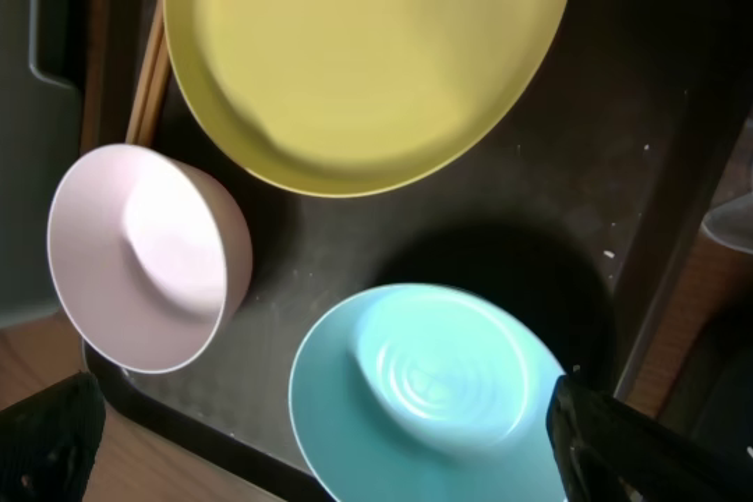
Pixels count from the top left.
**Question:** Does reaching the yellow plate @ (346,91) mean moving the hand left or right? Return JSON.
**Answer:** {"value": "right"}

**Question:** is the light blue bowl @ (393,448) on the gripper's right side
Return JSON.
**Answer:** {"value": true}

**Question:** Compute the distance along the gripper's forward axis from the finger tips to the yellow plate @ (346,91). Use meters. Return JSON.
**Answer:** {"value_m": 0.160}

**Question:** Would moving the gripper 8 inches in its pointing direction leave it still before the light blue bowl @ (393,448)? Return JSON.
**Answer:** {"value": false}

